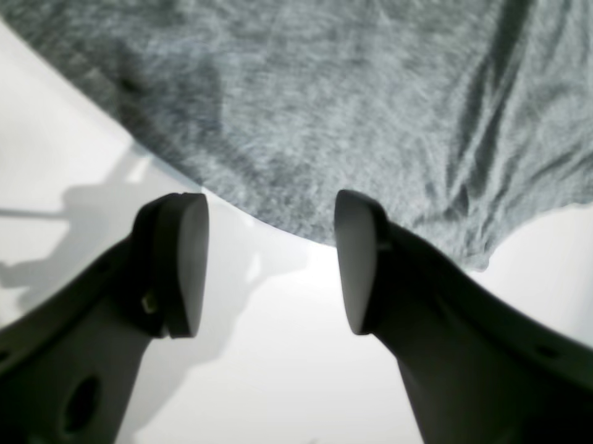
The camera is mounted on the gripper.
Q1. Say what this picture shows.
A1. A black two-fingered gripper is held over a white surface with a piece of grey, slightly wrinkled fabric lying on it.

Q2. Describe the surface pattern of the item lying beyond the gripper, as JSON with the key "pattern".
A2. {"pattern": "mottled, heathered grey"}

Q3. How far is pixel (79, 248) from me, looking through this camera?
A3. 14.7 centimetres

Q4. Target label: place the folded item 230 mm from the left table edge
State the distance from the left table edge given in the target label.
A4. The label gives 230 mm from the left table edge.

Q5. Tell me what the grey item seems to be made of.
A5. Soft knitted fabric

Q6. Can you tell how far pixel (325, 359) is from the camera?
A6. 26.3 centimetres

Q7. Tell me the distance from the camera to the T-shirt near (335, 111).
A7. 18.7 centimetres

